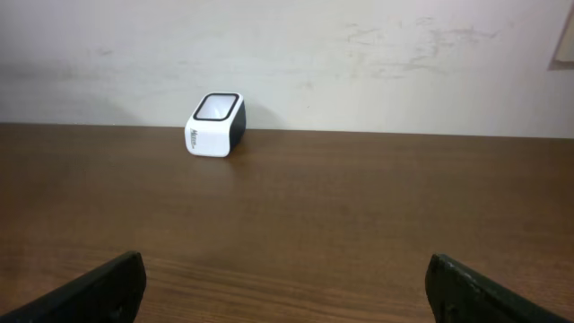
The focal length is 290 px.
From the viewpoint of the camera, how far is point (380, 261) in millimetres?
313

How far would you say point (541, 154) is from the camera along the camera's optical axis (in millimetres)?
494

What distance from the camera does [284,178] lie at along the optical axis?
0.472 m

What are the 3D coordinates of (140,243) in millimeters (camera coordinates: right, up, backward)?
(-177, -102, -355)

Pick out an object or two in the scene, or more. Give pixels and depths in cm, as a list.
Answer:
- pale wall (296,53): 56.5 cm
- scanner (216,125): 52.5 cm

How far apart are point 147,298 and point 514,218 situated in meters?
0.435

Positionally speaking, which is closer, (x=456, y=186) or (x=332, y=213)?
(x=332, y=213)

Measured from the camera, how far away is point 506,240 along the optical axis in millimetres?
328

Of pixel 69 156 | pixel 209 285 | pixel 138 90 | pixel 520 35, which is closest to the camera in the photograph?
pixel 209 285

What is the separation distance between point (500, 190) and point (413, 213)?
0.475 feet

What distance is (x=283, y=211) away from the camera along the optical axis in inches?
15.64

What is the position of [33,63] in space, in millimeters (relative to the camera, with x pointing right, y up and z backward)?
(-602, 233, -692)

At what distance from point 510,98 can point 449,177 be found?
22.3 cm

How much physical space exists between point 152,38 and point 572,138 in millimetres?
844

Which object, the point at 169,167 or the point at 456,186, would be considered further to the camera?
the point at 169,167

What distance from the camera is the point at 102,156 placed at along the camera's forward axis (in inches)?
22.58

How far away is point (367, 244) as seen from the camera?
336mm

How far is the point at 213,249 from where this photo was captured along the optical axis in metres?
0.340
